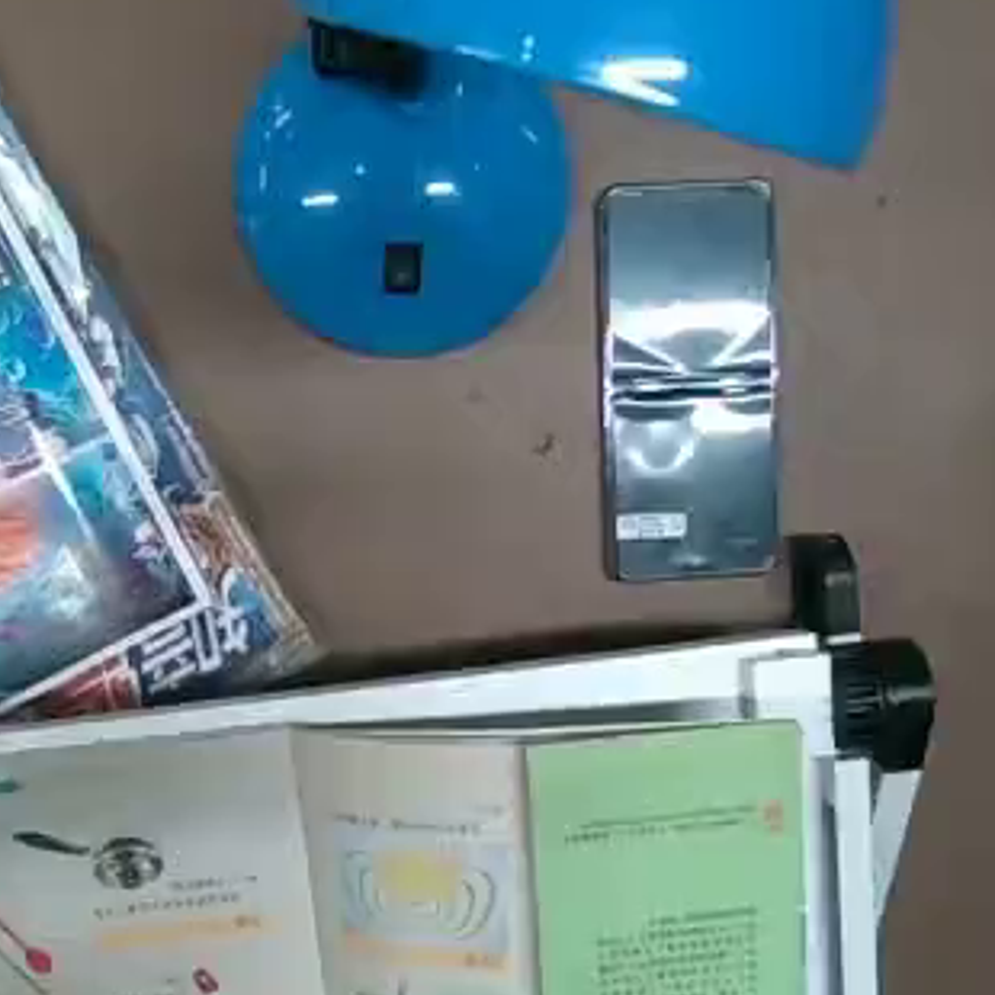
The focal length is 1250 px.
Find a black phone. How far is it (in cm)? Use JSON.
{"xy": [682, 370], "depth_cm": 53.3}
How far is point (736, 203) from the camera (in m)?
0.521
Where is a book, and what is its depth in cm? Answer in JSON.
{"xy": [325, 938], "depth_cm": 44.3}
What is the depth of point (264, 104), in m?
0.504
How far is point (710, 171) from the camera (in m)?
0.524
